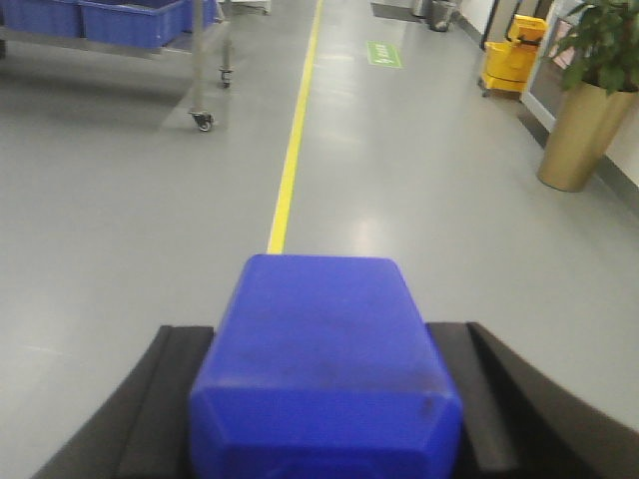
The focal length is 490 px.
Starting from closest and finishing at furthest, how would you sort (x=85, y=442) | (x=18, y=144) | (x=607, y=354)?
(x=85, y=442), (x=607, y=354), (x=18, y=144)

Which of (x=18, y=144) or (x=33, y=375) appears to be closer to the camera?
(x=33, y=375)

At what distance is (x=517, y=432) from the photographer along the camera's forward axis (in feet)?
0.32

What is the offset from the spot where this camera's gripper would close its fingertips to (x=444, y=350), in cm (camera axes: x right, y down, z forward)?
(2.8, -0.1, -0.9)

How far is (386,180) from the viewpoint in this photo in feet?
7.85

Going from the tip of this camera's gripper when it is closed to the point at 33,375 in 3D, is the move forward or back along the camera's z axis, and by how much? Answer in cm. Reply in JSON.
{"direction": "forward", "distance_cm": 118.7}

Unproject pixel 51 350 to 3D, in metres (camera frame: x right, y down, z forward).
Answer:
(-0.740, 0.355, 1.373)

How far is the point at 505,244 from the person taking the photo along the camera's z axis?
2.05m

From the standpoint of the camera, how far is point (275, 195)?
218.5 cm

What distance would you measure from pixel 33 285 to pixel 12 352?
0.27 metres

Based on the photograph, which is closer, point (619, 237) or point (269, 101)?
point (619, 237)

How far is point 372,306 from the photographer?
0.341ft

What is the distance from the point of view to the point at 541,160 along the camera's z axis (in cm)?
281.7

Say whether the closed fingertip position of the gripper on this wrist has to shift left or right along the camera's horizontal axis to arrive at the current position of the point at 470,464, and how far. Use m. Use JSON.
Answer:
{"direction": "right", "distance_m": 0.027}

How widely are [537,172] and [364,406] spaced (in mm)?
2908

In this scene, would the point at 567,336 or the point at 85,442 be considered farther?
the point at 567,336

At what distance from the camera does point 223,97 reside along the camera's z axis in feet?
9.92

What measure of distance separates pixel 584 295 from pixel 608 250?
43.6cm

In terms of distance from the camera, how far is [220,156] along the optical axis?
2.38m

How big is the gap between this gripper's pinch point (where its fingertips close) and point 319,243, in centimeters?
184.2

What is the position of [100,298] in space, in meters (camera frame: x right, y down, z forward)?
(-0.666, 0.232, 1.507)

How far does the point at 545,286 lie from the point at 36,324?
1.73 meters

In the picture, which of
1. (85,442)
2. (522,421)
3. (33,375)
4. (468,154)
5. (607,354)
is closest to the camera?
(85,442)

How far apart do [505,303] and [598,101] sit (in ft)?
3.96

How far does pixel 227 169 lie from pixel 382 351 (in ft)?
7.43

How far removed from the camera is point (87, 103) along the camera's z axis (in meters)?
2.62

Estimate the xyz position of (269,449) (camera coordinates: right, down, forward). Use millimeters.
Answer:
(-7, 32, 70)
